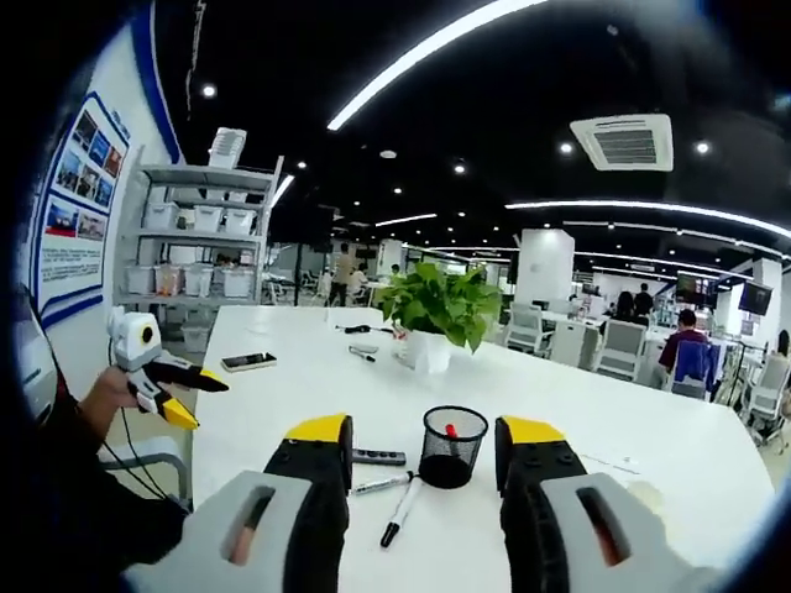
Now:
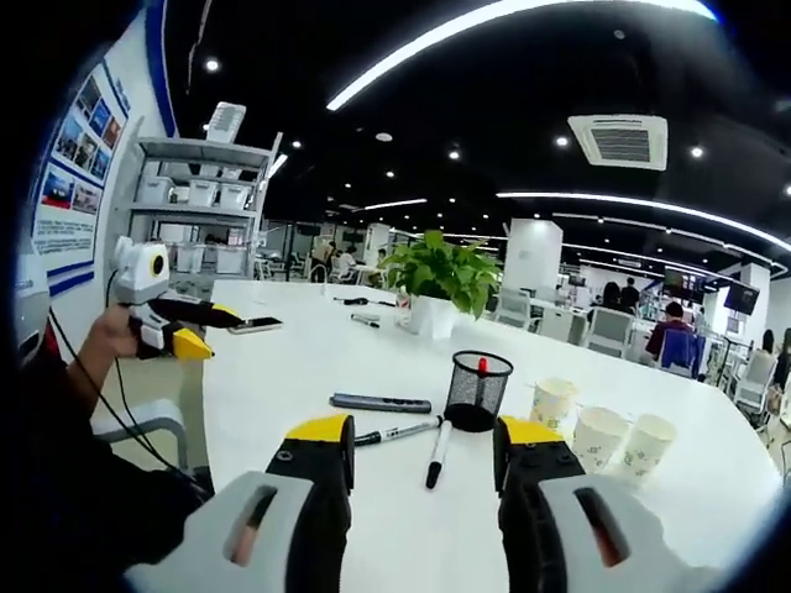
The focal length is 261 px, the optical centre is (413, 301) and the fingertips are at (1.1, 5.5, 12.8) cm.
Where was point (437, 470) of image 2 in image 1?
[394, 531]
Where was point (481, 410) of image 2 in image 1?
[458, 461]
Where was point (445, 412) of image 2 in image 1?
[420, 465]
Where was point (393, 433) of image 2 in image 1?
[360, 488]
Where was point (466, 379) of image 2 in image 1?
[437, 441]
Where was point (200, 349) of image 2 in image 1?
[188, 420]
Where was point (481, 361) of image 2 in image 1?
[448, 427]
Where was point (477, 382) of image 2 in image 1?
[449, 443]
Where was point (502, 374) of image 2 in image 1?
[473, 438]
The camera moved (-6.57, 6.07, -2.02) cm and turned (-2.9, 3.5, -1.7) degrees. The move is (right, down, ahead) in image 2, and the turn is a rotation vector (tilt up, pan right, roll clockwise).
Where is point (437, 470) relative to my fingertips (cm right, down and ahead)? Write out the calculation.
Same point in image 1: (394, 531)
Lens distortion: too large to triangulate
Estimated depth ~ 23.0 cm
Right of the camera ~ 2.4 cm
Down from the camera ~ 17.8 cm
From the fingertips = (right, down, depth) - fingertips = (2.4, 17.8, 23.0) - (1.1, 5.5, 12.8) = (1.3, 12.3, 10.2) cm
Would the fingertips close on that exact spot? no
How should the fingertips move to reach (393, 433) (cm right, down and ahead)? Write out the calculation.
Same point in image 1: (360, 488)
Lens distortion: too large to triangulate
Estimated depth ~ 29.3 cm
Right of the camera ~ -2.5 cm
Down from the camera ~ 16.4 cm
From the fingertips = (right, down, depth) - fingertips = (-2.5, 16.4, 29.3) - (1.1, 5.5, 12.8) = (-3.6, 10.9, 16.5) cm
Would the fingertips close on that exact spot? no
